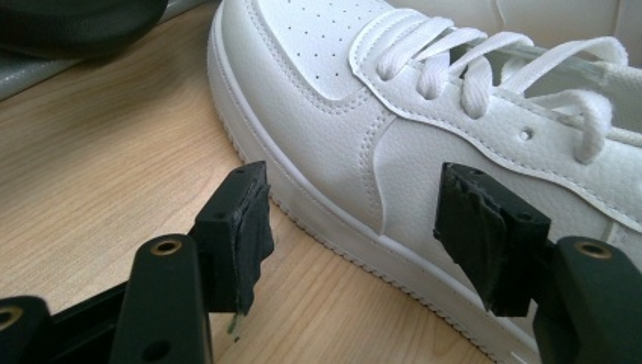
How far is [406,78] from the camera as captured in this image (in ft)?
0.374

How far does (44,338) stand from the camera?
5.4cm

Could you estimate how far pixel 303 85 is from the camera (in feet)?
0.411

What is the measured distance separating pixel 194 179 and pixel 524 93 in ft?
0.443

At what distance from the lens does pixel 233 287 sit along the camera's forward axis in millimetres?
74

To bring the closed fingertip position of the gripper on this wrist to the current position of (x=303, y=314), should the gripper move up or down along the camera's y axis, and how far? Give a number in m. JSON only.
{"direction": "down", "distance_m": 0.048}

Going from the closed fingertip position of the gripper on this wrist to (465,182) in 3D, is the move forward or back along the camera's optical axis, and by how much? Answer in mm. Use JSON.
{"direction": "back", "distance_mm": 29}

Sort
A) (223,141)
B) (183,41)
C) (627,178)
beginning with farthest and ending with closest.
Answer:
(183,41) → (223,141) → (627,178)

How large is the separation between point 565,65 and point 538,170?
0.143ft

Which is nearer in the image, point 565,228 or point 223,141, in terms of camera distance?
point 565,228

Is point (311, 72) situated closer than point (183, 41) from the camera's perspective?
Yes

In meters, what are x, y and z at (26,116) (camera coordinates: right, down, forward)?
(-0.126, -0.028, 0.139)

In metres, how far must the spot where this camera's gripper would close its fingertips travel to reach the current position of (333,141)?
0.025

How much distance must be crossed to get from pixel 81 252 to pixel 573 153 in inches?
6.65

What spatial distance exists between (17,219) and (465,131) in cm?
16.4

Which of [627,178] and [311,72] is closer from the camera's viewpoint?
[627,178]

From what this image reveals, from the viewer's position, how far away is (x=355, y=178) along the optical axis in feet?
0.401

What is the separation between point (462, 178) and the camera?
0.086 m

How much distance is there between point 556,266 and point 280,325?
0.101 meters

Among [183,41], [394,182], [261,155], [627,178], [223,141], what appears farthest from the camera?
[183,41]

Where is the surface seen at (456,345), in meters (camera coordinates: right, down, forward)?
(0.062, 0.075, 0.151)

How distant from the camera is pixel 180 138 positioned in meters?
0.156

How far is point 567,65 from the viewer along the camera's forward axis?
0.364 feet

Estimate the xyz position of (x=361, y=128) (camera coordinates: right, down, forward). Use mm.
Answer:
(14, -19, 118)

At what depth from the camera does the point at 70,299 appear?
11.6cm

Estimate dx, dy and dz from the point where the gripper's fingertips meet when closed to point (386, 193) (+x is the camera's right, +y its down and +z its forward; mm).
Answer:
(14, -3, 7)

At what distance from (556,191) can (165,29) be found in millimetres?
199
